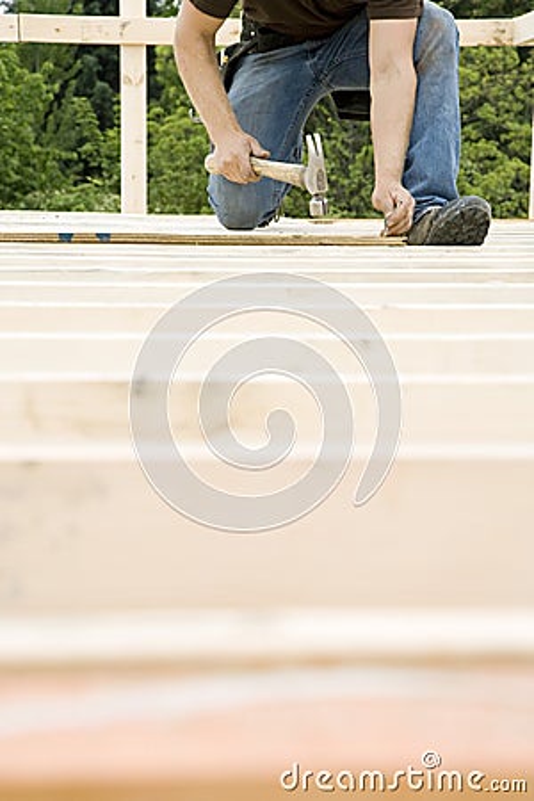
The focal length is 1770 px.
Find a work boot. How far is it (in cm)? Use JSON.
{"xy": [453, 223], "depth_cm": 480.8}
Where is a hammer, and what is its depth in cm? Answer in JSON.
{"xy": [296, 173], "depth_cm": 488.4}
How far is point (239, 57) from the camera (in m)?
5.588
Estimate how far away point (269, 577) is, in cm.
245.1
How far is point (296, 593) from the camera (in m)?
2.426
